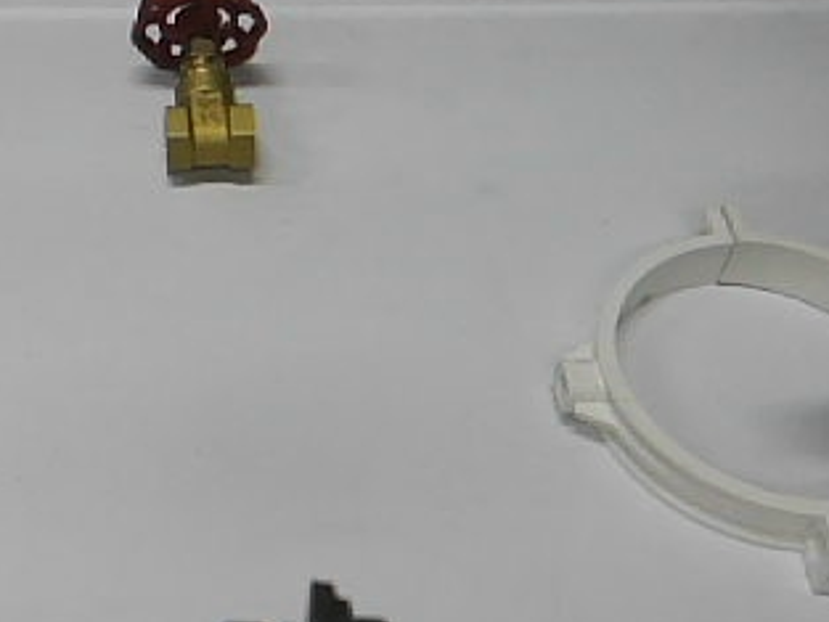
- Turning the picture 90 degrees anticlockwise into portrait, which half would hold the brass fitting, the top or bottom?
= bottom
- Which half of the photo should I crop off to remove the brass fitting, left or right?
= left
